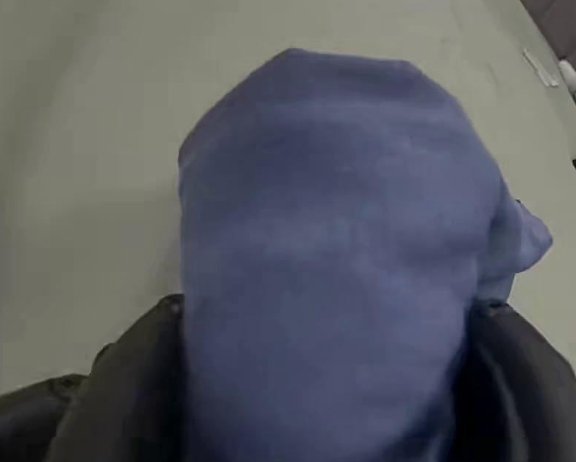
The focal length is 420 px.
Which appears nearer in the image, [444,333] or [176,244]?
[444,333]

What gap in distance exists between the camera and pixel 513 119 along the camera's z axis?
454 millimetres

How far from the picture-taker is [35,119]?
14.3cm

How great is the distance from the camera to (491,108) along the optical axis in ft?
1.382

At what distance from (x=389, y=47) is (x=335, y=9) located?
0.062 m

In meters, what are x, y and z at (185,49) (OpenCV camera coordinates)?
(-0.055, -0.092, 0.200)

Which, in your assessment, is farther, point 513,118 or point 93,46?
point 513,118

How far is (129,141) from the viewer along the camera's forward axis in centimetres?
16.6

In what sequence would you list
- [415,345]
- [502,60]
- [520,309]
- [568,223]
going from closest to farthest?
[415,345], [520,309], [568,223], [502,60]

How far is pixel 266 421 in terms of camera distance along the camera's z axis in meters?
0.078

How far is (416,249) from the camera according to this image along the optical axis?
8.7 cm

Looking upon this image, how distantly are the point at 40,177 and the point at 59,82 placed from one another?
0.045 m

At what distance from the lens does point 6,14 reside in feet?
0.471

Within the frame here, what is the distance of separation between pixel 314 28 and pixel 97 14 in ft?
0.529

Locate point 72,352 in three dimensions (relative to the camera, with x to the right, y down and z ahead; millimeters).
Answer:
(-70, 44, 127)

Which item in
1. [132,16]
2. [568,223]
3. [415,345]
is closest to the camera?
[415,345]

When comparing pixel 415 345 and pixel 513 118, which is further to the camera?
pixel 513 118

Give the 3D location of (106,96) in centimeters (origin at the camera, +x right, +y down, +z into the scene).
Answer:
(-8.0, -5.3, 16.5)

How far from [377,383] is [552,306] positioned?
12.74 inches

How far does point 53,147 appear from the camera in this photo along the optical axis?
0.145m

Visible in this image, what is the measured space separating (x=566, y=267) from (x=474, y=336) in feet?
1.213

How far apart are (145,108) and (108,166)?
3.5 cm

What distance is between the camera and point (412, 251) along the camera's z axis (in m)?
0.087
